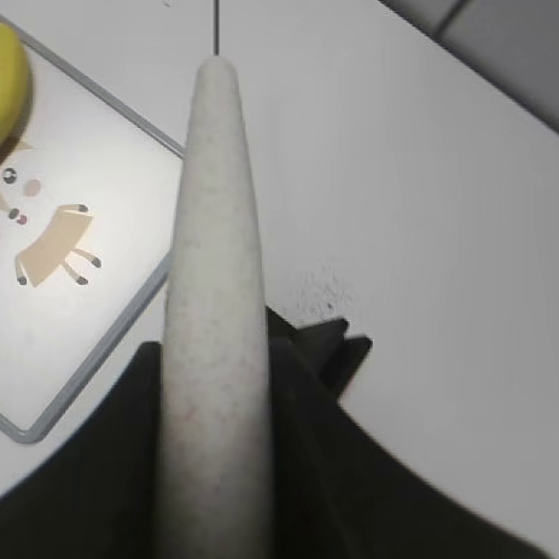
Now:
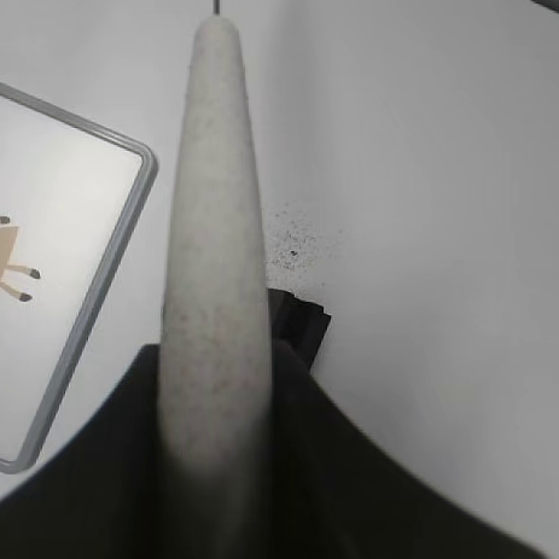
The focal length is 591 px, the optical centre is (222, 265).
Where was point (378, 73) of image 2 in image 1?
[436, 168]
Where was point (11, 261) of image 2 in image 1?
[78, 245]
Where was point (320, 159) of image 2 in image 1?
[371, 228]
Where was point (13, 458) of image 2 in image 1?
[27, 428]
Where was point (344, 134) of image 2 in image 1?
[397, 211]
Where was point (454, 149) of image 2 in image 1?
[489, 248]
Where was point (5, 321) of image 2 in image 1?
[57, 298]
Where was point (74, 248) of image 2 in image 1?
[137, 248]
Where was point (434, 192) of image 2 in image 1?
[464, 281]
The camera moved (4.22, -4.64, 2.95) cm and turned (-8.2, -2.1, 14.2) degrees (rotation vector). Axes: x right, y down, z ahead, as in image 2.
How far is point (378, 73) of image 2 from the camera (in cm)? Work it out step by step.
Same point in image 1: (436, 168)
Lens distortion: small
Corrected for the turn = (436, 168) rotated by (8.2, 2.1, -14.2) degrees = (427, 21)
Disparity in y = 21 − 73 = -52 px
Pixels from centre = 21 − 265 = -244 px
Depth = (focal length × move down − pixels from centre × move ahead) ÷ disparity = (591 × (-4.64) − (-244) × 2.95) ÷ (-52) = (-2742.24 − (-719.8)) ÷ (-52) = -2022.44 ÷ (-52) = 38.9 cm
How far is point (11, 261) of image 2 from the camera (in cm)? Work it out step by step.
Same point in image 1: (78, 245)
Lens distortion: small
Corrected for the turn = (78, 245) rotated by (8.2, 2.1, -14.2) degrees = (88, 194)
Disparity in x = 88 − 11 = 77 px
Pixels from centre = 88 − 222 = -134 px
Depth = (focal length × move right − pixels from centre × move ahead) ÷ disparity = (591 × 4.22 − (-134) × 2.95) ÷ 77 = (2494.02 − (-395.3)) ÷ 77 = 2889.32 ÷ 77 = 37.5 cm
